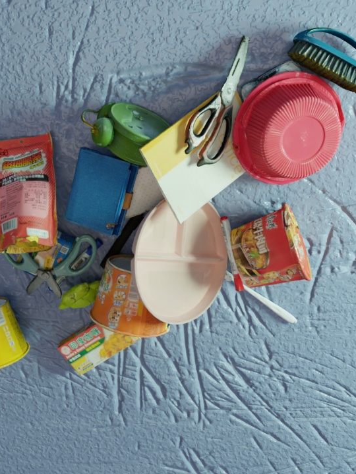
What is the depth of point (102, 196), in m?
1.003
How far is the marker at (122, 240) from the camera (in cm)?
112.7
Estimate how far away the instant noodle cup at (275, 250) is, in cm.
105.4
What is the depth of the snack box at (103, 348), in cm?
120.9
